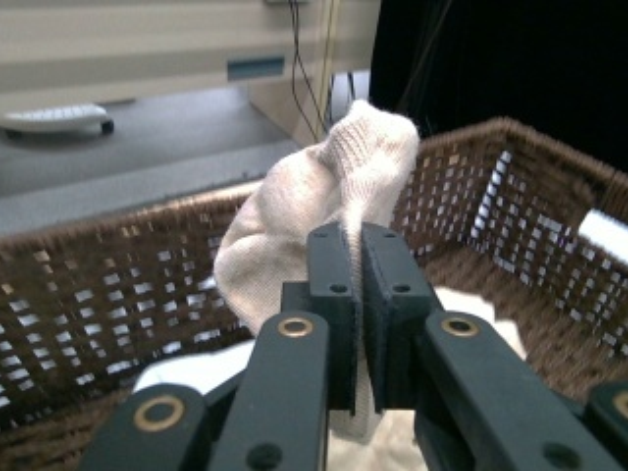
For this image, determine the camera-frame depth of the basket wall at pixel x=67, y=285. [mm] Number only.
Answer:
202
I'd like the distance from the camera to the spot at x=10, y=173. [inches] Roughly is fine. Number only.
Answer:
56
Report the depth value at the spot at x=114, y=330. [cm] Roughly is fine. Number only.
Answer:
23
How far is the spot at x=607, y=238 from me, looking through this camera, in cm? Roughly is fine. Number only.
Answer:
32
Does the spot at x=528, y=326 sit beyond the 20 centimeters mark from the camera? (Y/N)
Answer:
Y.
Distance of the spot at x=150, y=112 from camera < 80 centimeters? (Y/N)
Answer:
N.
